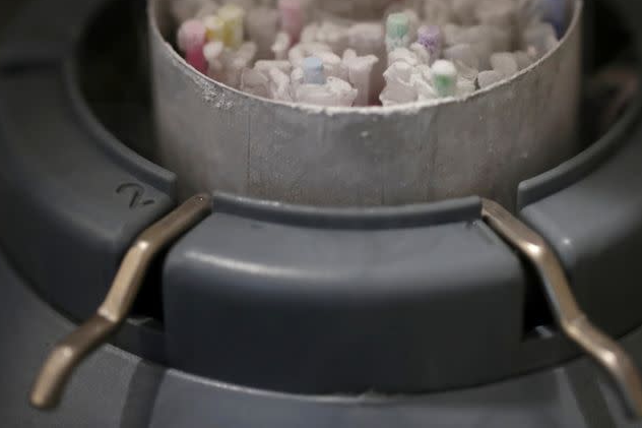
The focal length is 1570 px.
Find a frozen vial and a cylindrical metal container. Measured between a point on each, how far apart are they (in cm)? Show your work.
Frozen vial: pixel (555, 2), depth ≈ 34.3 cm
Cylindrical metal container: pixel (368, 135), depth ≈ 30.3 cm
Offset in the image plane ≈ 5.0 cm
Depth offset = 34.3 − 30.3 = 4.0 cm
Total distance = √(offset in the image plane² + depth offset²) = √(5.0² + 4.0²) = 6.4 cm
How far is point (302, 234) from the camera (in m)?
0.301
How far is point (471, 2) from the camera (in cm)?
35.1
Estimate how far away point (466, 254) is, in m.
0.295
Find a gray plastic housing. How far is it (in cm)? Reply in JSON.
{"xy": [348, 260], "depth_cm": 29.4}
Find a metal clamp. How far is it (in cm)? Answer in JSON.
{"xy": [570, 308], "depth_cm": 29.4}
